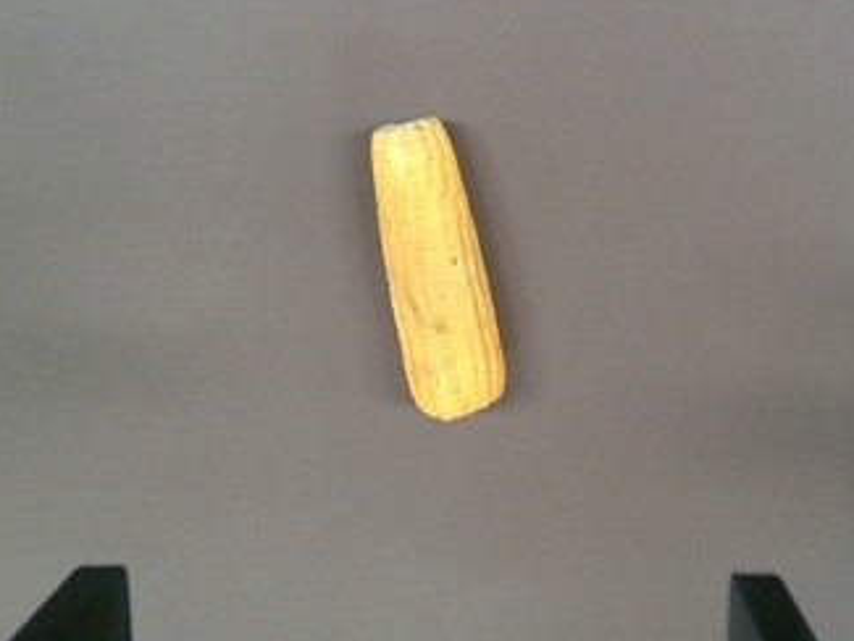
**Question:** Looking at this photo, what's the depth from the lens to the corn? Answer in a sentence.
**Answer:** Looking through the camera, the corn is about 499 mm away.

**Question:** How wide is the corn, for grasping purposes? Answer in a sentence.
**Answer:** The corn is roughly 48 mm across.

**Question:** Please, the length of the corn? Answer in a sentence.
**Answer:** Judging from the image, the corn is about 149 mm long.

